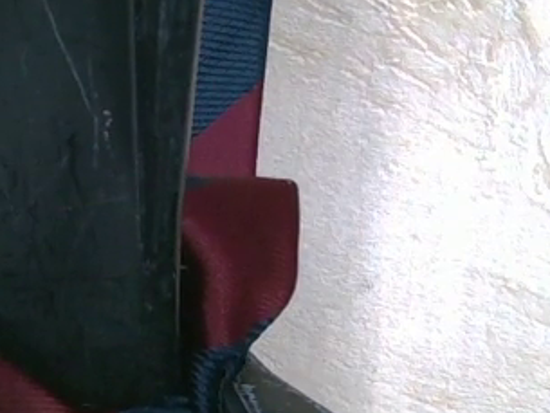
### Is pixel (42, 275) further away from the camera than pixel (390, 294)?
Nope

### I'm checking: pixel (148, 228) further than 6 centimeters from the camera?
Yep

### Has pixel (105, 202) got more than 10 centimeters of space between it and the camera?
Nope

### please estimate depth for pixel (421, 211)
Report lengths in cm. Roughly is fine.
About 17 centimeters

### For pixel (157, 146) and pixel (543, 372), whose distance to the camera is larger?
Pixel (543, 372)

